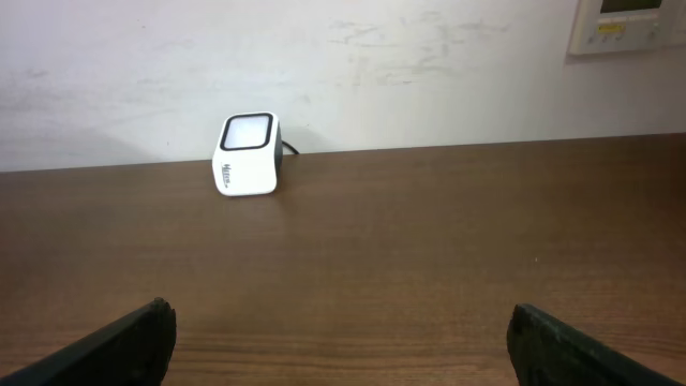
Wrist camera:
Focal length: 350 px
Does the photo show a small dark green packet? No
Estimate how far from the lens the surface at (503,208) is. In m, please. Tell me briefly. Estimated at 0.436 m.
